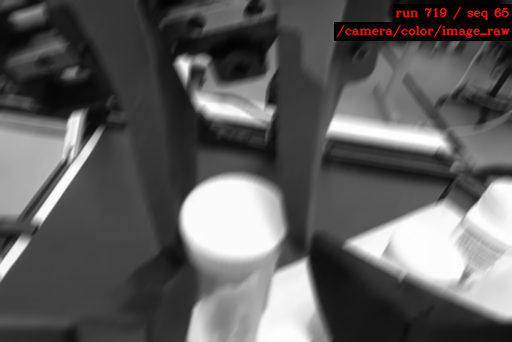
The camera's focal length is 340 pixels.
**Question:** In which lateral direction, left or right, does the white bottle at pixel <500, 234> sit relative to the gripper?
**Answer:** right

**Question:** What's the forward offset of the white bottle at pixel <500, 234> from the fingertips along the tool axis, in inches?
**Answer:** 4.8 in

